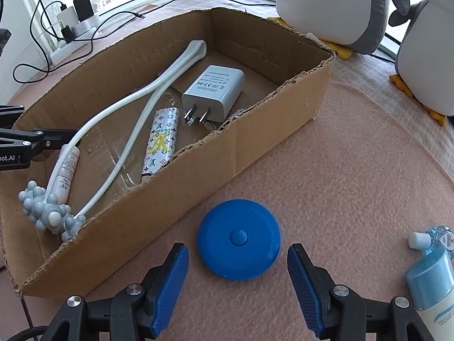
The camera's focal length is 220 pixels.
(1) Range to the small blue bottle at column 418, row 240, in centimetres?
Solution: 11.8 cm.
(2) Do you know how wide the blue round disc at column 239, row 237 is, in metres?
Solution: 0.049 m.
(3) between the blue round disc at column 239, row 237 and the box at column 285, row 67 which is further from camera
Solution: The box.
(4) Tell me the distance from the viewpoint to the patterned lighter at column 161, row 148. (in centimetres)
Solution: 14.8 cm.
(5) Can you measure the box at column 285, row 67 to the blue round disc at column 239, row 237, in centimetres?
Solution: 15.1 cm.
